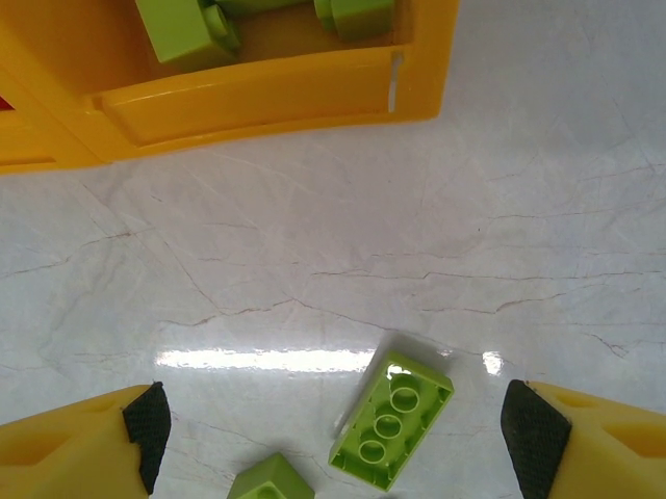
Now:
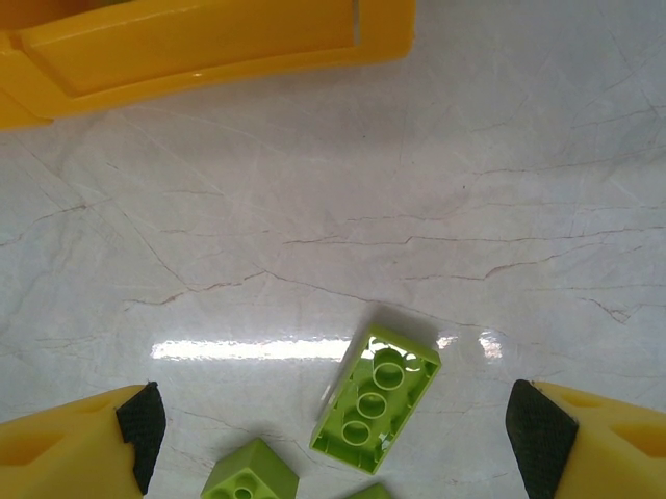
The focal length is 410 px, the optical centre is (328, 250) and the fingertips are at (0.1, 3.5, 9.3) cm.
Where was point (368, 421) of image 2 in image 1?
[383, 441]
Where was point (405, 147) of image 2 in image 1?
[426, 192]
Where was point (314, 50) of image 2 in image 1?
[353, 114]
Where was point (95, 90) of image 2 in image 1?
[156, 141]
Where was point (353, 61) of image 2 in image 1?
[386, 123]
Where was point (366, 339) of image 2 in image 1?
[385, 364]
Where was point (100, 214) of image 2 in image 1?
[142, 242]
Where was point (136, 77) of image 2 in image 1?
[194, 131]
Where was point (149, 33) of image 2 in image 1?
[210, 97]
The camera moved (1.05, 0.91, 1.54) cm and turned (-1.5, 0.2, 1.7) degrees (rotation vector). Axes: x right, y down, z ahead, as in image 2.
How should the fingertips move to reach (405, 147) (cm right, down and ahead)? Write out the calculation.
In image 1: (426, 192)
Lens distortion: small
Corrected for the turn = (426, 192) rotated by (1.5, -0.2, -1.7) degrees = (423, 178)
Parallax in y = 178 − 147 = 31 px
Pixels from centre = 178 − 250 = -72 px
Depth = (focal length × move down − pixels from centre × move ahead) / parallax = (410 × 0.91 − (-72) × 1.54) / 31 = (373.1 − (-110.88)) / 31 = 483.98 / 31 = 15.6 cm
Right of the camera = (x − centre x) × depth / focal length = (405 − 328) × 15.6 / 410 = 2.9 cm
Down from the camera = (y − centre y) × depth / focal length = (147 − 250) × 15.6 / 410 = -3.9 cm
From the fingertips = (right, down, depth) − fingertips = (2.9, -3.9, 15.6) − (0.1, 3.5, 9.3) = (2.8, -7.4, 6.3) cm
Between the fingers? no
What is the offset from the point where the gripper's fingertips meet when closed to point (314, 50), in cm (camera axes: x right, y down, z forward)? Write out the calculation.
In image 1: (353, 114)
Lens distortion: small
Corrected for the turn = (353, 114) rotated by (1.5, -0.2, -1.7) degrees = (348, 101)
Parallax in y = 101 − 50 = 51 px
Pixels from centre = 101 − 250 = -149 px
Depth = (focal length × move down − pixels from centre × move ahead) / parallax = (410 × 0.91 − (-149) × 1.54) / 51 = (373.1 − (-229.46)) / 51 = 602.56 / 51 = 11.8 cm
Right of the camera = (x − centre x) × depth / focal length = (314 − 328) × 11.8 / 410 = -0.4 cm
Down from the camera = (y − centre y) × depth / focal length = (50 − 250) × 11.8 / 410 = -5.8 cm
From the fingertips = (right, down, depth) − fingertips = (-0.4, -5.8, 11.8) − (0.1, 3.5, 9.3) = (-0.5, -9.3, 2.5) cm
Between the fingers? no
